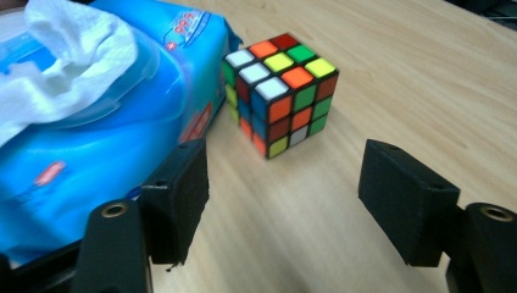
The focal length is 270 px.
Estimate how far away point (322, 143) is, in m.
0.203
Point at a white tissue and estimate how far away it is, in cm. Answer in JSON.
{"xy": [87, 37], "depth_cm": 16.0}
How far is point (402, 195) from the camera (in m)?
0.074
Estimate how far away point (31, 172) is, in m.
0.131
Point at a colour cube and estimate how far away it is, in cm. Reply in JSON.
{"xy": [281, 78], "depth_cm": 16.4}
